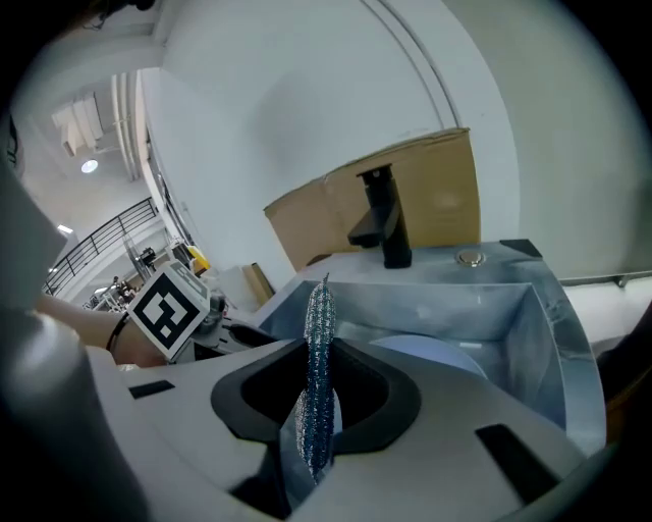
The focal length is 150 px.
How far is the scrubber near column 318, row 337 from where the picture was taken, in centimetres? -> 10.0 centimetres
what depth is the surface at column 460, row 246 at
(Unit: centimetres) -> 22.6 centimetres
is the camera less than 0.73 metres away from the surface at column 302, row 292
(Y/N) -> Y
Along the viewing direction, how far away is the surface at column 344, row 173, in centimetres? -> 31.4 centimetres
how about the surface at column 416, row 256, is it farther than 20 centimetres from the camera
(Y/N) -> Y
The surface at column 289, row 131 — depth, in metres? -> 0.336 metres
